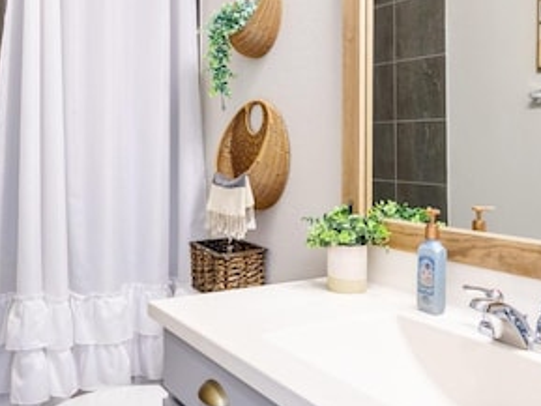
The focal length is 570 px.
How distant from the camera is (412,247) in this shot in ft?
4.39

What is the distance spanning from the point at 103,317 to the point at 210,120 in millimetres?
794

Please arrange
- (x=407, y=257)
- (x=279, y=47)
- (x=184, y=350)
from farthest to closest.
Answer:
(x=279, y=47) → (x=407, y=257) → (x=184, y=350)

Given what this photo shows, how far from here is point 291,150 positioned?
1699 mm

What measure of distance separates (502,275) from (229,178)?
0.94 m

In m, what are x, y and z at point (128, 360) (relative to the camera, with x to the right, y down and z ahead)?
(-0.50, 0.54, 1.95)

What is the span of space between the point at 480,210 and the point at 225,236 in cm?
83

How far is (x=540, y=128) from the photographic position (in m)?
1.11

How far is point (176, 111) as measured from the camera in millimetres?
2083

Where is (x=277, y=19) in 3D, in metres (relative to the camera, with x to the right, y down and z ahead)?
(0.02, -0.55, 1.70)

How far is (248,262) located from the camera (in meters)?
1.74

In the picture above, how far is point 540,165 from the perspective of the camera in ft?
3.65

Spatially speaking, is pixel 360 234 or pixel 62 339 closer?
pixel 360 234

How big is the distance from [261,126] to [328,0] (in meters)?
0.42

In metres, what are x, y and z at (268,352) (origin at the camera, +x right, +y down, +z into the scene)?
(-0.01, 0.24, 0.95)

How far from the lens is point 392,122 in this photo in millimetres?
1396

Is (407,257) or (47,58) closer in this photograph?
(407,257)

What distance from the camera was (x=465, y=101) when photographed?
1251mm

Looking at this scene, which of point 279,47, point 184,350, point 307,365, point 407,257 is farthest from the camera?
point 279,47

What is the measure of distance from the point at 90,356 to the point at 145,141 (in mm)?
756

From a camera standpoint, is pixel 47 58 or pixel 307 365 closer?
pixel 307 365

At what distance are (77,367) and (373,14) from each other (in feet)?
4.71

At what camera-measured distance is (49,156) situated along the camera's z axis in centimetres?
176
